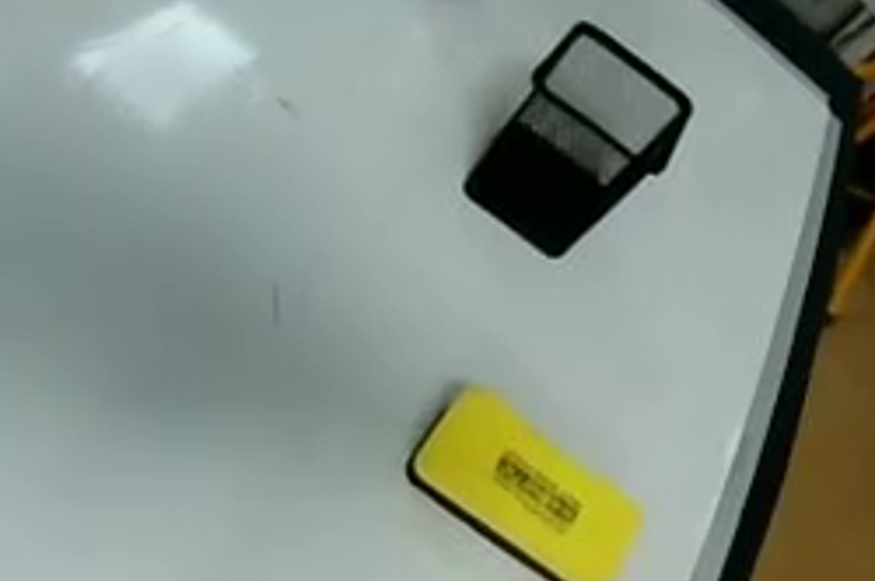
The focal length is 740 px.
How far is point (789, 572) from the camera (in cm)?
141.1
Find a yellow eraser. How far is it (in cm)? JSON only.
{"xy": [502, 474], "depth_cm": 33.0}
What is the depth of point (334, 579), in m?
0.31
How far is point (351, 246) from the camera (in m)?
0.37
